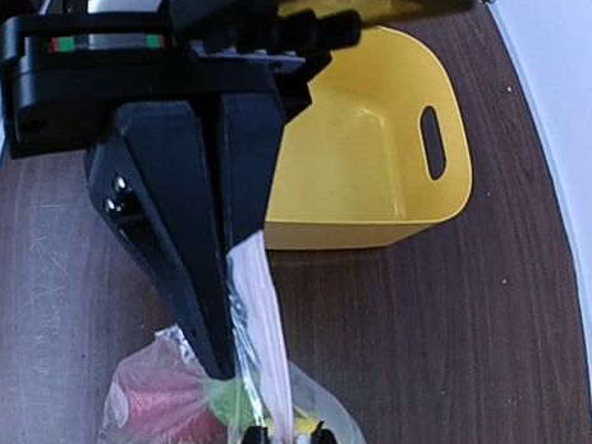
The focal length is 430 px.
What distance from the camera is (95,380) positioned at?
33.9 centimetres

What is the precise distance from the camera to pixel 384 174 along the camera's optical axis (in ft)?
1.553

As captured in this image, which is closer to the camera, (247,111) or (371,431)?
(247,111)

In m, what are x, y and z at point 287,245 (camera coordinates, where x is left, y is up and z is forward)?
(0.008, -0.021, 0.394)

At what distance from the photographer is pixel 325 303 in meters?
0.413

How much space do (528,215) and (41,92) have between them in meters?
0.562

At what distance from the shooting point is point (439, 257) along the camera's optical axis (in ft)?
1.505

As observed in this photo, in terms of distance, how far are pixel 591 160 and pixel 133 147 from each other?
2.026 ft

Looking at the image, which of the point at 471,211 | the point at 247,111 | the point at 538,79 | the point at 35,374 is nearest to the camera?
the point at 247,111

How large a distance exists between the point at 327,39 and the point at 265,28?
0.047 feet

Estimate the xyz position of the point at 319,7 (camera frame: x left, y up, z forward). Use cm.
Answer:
(-0.4, 3.5, 6.5)

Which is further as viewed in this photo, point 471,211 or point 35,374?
point 471,211

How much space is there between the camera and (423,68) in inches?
16.36

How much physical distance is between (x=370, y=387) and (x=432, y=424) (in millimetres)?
82

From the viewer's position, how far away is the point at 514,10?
2.101 ft

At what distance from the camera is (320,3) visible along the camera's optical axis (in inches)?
2.39

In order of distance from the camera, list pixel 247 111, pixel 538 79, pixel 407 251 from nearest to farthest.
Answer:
pixel 247 111, pixel 407 251, pixel 538 79

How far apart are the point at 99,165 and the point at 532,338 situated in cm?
50.1

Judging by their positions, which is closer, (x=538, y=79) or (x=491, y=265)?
(x=491, y=265)

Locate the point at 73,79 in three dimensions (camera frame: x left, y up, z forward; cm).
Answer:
(5.0, 3.2, 8.6)

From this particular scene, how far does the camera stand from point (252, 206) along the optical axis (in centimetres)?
11.4

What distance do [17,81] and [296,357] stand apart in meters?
0.351

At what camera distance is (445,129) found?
1.294 ft
